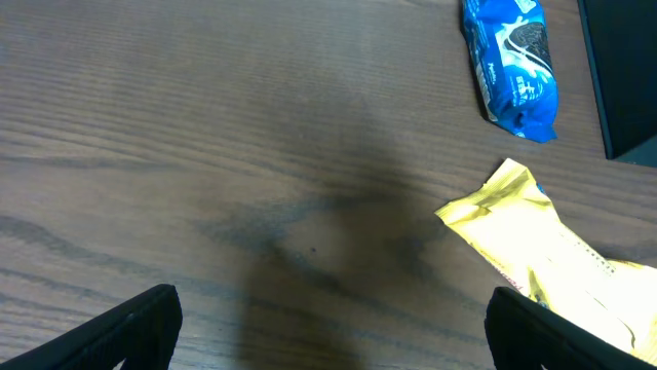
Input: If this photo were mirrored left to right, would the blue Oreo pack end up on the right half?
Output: no
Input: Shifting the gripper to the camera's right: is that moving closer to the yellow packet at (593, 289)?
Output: yes
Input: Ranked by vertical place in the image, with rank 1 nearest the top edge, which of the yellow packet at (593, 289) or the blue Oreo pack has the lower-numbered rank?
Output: the blue Oreo pack
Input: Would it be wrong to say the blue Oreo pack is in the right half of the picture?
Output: no
